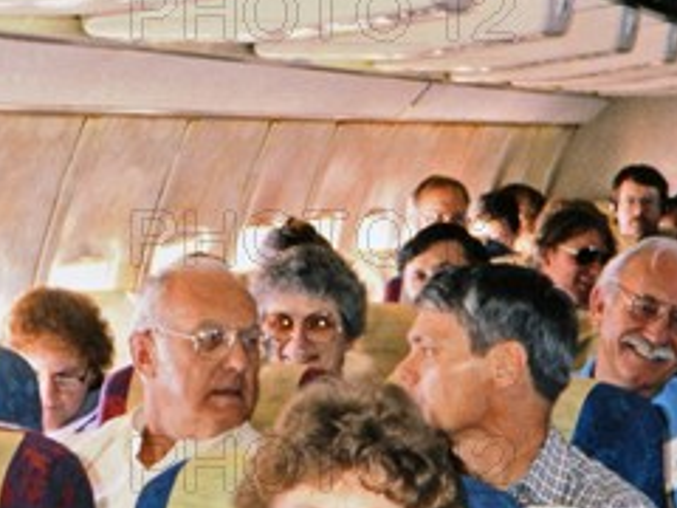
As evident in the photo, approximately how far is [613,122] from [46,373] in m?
10.9

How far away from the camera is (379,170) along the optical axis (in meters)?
10.8

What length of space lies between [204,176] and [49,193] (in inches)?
52.6

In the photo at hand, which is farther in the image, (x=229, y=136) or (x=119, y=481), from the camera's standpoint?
(x=229, y=136)

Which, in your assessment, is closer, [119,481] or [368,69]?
[119,481]

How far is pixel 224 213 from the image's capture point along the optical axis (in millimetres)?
8560

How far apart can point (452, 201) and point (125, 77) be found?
332cm

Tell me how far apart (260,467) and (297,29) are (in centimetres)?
257

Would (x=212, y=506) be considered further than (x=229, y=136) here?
No

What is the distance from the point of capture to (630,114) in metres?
15.8

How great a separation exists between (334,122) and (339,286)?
4323 mm

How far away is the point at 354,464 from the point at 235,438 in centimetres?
145

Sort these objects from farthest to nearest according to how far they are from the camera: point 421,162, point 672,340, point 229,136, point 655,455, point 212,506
point 421,162 → point 229,136 → point 672,340 → point 655,455 → point 212,506

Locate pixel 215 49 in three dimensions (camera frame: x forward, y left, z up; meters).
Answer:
(6.69, 0.44, 0.74)

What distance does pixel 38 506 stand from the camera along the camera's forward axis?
330cm

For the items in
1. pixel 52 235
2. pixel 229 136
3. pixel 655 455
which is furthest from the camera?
pixel 229 136

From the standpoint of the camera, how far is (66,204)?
707 cm

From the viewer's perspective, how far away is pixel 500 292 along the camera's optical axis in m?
3.99

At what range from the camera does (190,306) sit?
14.5 ft

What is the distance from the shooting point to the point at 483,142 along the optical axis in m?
13.1

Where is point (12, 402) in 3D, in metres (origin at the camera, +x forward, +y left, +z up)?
(4.46, 0.79, -0.36)

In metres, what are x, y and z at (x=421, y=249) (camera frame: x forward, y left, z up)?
(7.02, -0.32, 0.02)

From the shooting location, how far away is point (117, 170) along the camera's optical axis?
290 inches
